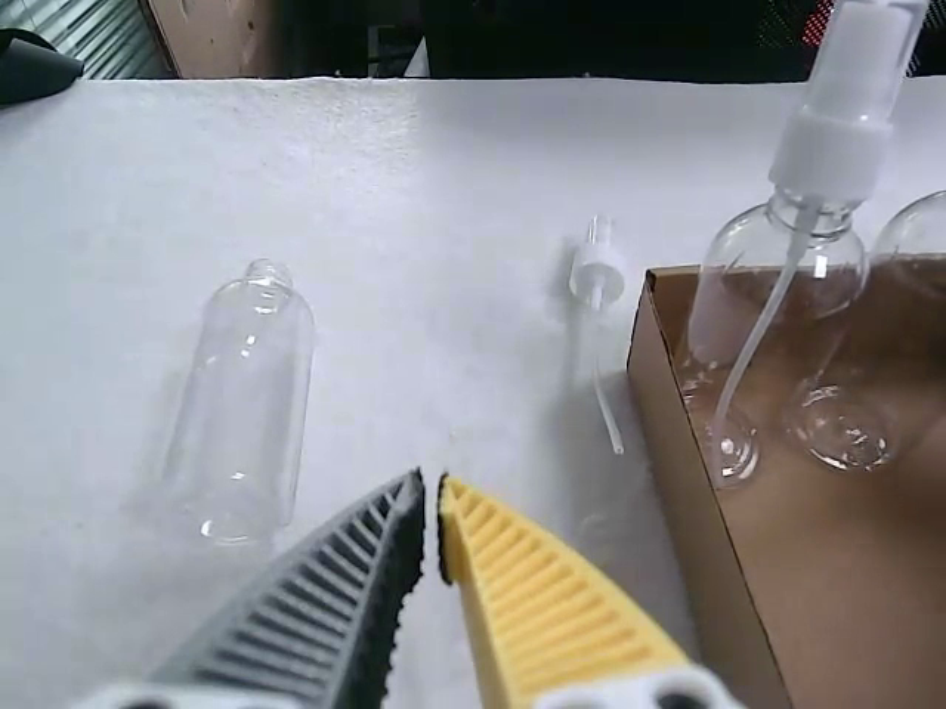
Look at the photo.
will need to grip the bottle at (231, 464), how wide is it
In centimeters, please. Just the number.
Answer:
4.9
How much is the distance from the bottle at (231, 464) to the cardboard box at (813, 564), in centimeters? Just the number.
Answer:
19.7
